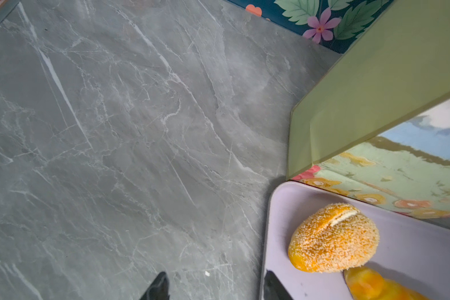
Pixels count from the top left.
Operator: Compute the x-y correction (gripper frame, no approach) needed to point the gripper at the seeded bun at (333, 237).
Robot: right 4.7 in, then down 2.1 in
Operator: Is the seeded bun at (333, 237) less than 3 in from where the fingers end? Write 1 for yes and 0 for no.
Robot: 0
